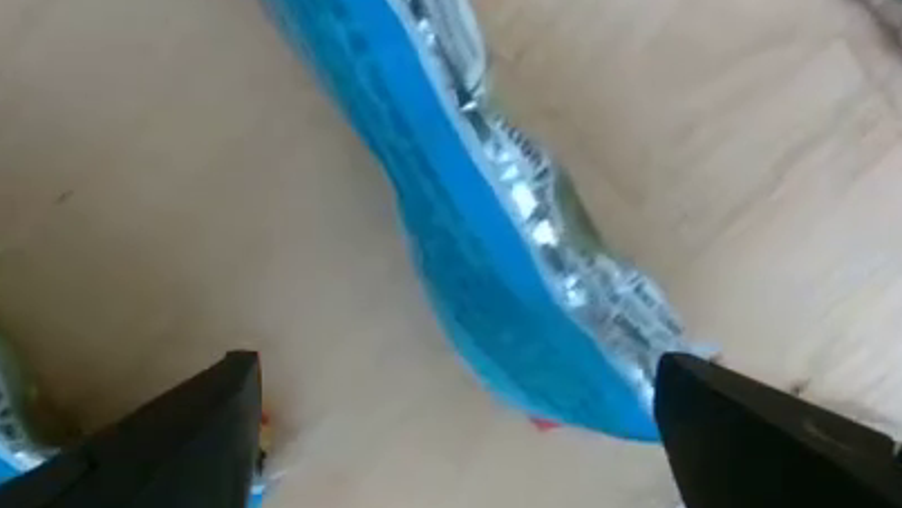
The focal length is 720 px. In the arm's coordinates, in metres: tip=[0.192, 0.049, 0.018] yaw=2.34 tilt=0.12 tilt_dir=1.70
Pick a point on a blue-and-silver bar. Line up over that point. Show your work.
Blue-and-silver bar: at (442, 207)
Where the gripper would land: (448, 341)
Gap right in the image ≈ -0.003 m
Gap up in the image ≈ 0.026 m
Image right, in the arm's axes = (cos(yaw), sin(yaw)) = (cos(2.34), sin(2.34)) = (-0.696, 0.718)
Image up, in the arm's axes = (-sin(yaw), cos(yaw)) = (-0.718, -0.696)
Move = gap right × image right + gap up × image up = -0.003 × (-0.696, 0.718) + 0.026 × (-0.718, -0.696) = (-0.017, -0.020) m
New position = tip + move = (0.192, 0.049) + (-0.017, -0.020) = (0.175, 0.029) m
Distance to move = √((-0.017)² + (-0.020)²) = 0.026 m
Lined up before the move (within 0.02 m)? 0.026 ≥ 0.02, so no
